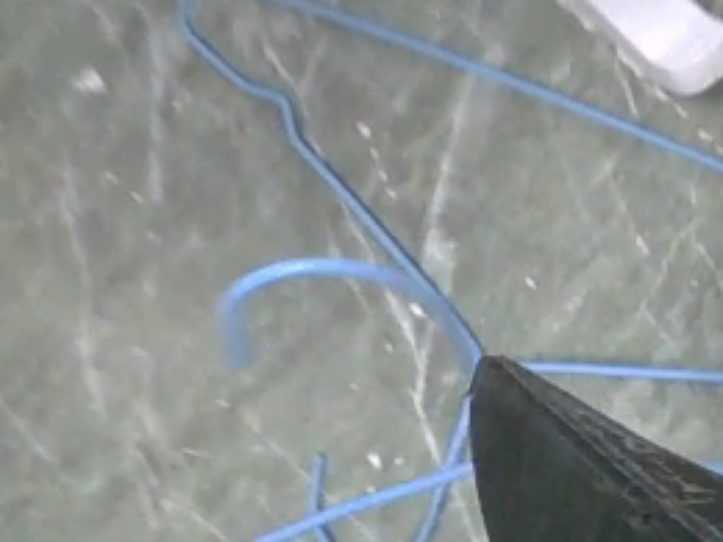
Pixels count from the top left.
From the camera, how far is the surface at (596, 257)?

18.6 inches.

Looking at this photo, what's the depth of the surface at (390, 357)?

18.9 inches.

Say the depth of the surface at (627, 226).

18.5 inches.

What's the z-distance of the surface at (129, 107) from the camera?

20.1 inches.

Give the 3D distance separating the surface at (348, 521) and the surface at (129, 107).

8.5 inches.

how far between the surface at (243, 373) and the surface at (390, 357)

2.6 inches.

